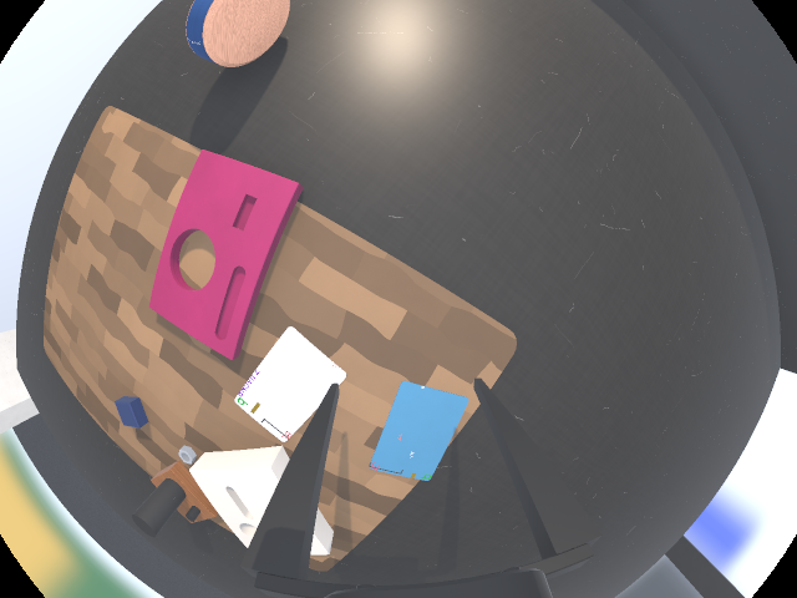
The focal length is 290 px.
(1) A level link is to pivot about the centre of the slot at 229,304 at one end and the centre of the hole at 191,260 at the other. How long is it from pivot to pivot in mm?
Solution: 47 millimeters
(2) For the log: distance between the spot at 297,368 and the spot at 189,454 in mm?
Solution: 158 millimeters
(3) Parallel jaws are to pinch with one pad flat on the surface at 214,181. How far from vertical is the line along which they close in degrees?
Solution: 0°
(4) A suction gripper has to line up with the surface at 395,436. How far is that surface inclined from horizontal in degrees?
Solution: 0°
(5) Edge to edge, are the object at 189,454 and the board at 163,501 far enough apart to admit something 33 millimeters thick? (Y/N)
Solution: N
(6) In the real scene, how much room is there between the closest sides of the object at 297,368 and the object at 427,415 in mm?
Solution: 38 millimeters
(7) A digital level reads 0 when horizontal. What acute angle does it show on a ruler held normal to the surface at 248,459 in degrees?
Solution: 0°
